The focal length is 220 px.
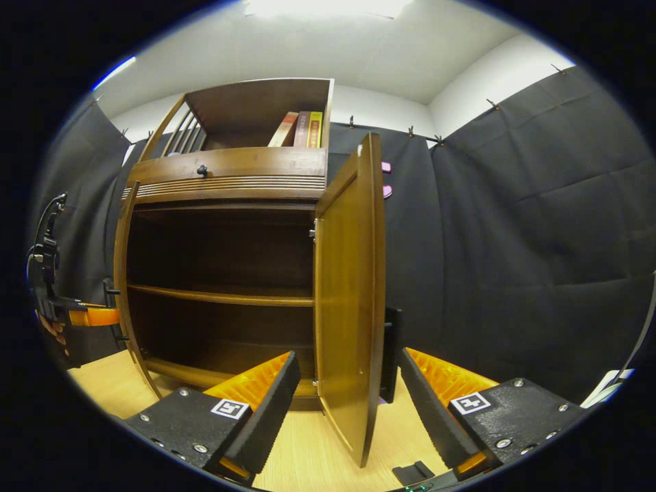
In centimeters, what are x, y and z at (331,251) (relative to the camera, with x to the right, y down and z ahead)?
(0.6, 0.9, 32.8)

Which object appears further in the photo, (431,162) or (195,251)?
(431,162)

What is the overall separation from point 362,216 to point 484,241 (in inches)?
34.65

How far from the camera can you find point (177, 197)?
0.42 m

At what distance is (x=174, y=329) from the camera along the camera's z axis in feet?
2.12

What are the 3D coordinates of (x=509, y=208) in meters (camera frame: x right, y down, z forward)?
(0.727, -0.179, 0.649)

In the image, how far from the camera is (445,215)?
1.06 meters

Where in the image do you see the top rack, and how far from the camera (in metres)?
[244,109], 0.735 metres

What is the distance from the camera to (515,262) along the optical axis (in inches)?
23.83

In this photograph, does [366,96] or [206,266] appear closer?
[206,266]

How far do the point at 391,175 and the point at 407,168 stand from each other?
0.12 m

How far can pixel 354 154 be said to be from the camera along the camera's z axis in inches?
8.78

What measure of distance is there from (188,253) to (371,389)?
87.4 centimetres

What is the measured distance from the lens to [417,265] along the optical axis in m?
1.02

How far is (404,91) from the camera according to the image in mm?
1933

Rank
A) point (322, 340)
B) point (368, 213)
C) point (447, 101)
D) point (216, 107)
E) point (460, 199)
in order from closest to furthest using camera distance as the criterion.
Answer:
point (368, 213), point (322, 340), point (216, 107), point (460, 199), point (447, 101)

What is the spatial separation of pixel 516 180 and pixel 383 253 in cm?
88.9

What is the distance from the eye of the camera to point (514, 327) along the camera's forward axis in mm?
541
